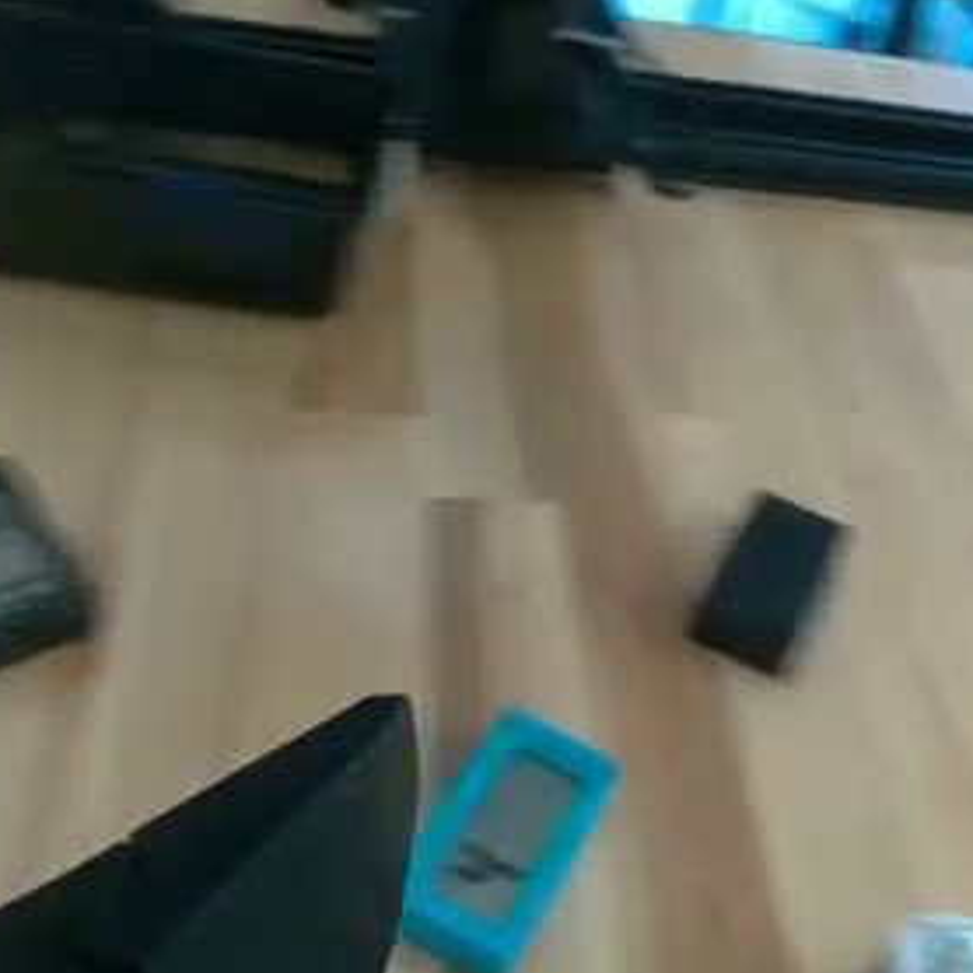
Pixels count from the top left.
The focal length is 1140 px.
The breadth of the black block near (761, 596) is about 0.032m.
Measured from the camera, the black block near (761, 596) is 0.352m away.
